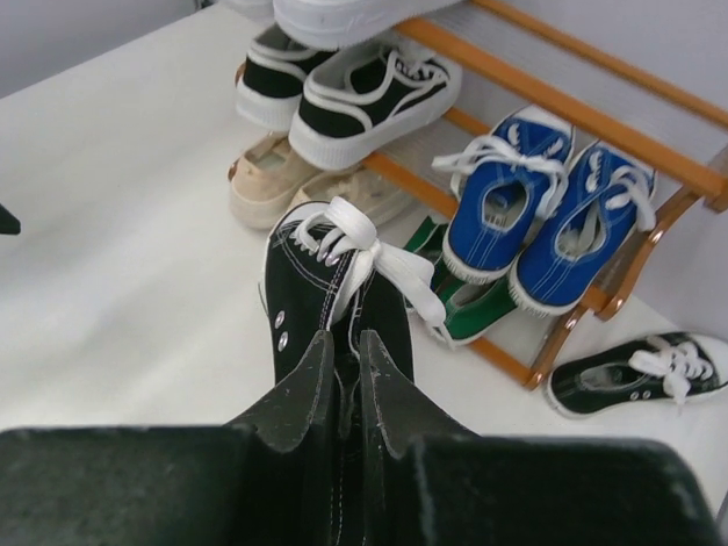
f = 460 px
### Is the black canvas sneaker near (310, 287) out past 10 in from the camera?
No.

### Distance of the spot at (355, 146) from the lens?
46.5 cm.

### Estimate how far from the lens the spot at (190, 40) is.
81.4 cm.

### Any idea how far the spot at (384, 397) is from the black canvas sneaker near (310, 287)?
10.6 cm.

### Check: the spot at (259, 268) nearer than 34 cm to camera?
No.

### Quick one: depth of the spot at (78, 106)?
71.0 cm.

